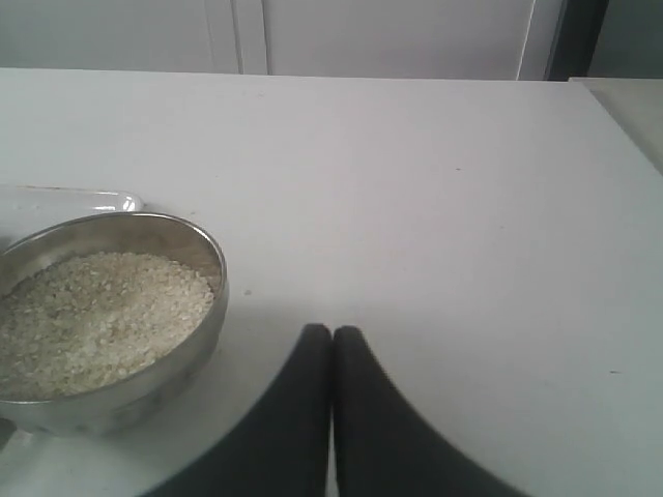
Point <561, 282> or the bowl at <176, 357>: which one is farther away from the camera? Point <561, 282>
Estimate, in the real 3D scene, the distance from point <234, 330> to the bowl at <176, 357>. ~0.086m
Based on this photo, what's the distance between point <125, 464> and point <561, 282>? ~0.320m
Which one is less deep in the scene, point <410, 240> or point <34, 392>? Point <34, 392>
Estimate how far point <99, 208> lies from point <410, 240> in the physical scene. ~0.277m
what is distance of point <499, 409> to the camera ~0.299m
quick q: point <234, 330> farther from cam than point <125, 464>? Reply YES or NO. YES
